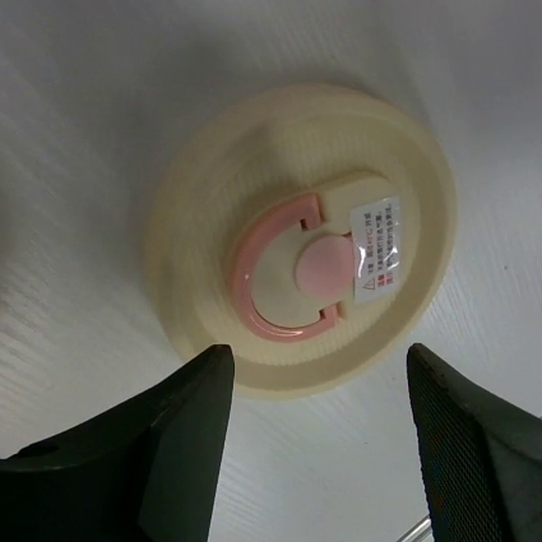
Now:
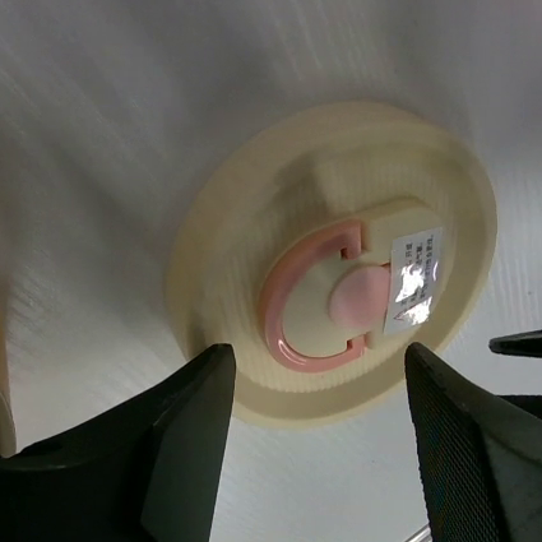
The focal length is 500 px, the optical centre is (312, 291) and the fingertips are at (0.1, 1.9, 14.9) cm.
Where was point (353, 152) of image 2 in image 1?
[303, 127]
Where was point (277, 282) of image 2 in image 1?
[242, 254]
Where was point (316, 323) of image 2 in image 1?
[285, 293]
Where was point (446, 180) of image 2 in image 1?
[400, 152]
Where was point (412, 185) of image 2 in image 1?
[366, 157]
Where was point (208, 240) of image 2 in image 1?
[173, 215]
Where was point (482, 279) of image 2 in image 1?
[448, 250]
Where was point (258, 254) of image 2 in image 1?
[222, 227]
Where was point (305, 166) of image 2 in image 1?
[260, 141]
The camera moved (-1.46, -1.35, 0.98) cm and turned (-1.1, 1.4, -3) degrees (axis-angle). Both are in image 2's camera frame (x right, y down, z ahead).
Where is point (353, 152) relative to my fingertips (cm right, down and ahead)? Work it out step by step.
Match in image 1: (303, 127)
Lens distortion: small
With the camera's turn undone = (303, 127) rotated by (1.1, -1.4, 3) degrees = (300, 116)
Parallax in x = 300 - 353 = -53 px
Pixels from centre = 300 - 312 = -12 px
Depth = (focal length * move right - pixels from centre * move ahead) / parallax = (500 * (-1.46) - (-12) * 0.98) / (-53) = (-730 - (-11.76)) / (-53) = -718.24 / (-53) = 13.6 cm
Right of the camera = (x - centre x) * depth / focal length = (353 - 312) * 13.6 / 500 = 1.1 cm
Down from the camera = (y - centre y) * depth / focal length = (152 - 291) * 13.6 / 500 = -3.8 cm
From the fingertips = (right, down, depth) - fingertips = (1.1, -3.8, 13.6) - (0.1, 1.9, 14.9) = (1.0, -5.7, -1.3) cm
Between the fingers? no
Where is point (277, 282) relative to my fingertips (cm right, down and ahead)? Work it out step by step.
Match in image 1: (242, 254)
Lens distortion: small
With the camera's turn undone = (242, 254) rotated by (1.1, -1.4, 3) degrees = (232, 240)
Parallax in x = 232 - 277 = -45 px
Pixels from centre = 232 - 312 = -80 px
Depth = (focal length * move right - pixels from centre * move ahead) / parallax = (500 * (-1.46) - (-80) * 0.98) / (-45) = (-730 - (-78.4)) / (-45) = -651.6 / (-45) = 14.5 cm
Right of the camera = (x - centre x) * depth / focal length = (277 - 312) * 14.5 / 500 = -1.0 cm
Down from the camera = (y - centre y) * depth / focal length = (282 - 291) * 14.5 / 500 = -0.3 cm
From the fingertips = (right, down, depth) - fingertips = (-1.0, -0.3, 14.5) - (0.1, 1.9, 14.9) = (-1.1, -2.2, -0.4) cm
Between the fingers? maybe
